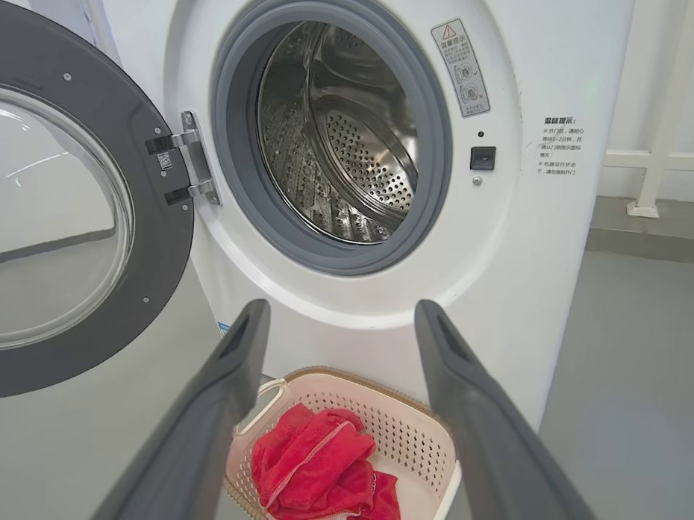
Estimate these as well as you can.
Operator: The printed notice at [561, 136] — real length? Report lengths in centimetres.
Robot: ~4.4 cm
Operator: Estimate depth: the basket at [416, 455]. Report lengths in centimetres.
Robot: ~49.0 cm
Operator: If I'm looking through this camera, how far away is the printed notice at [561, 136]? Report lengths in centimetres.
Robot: ~27.9 cm
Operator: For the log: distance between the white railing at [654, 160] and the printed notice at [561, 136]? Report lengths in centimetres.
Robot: ~82.6 cm
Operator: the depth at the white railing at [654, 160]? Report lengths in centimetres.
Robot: ~84.3 cm
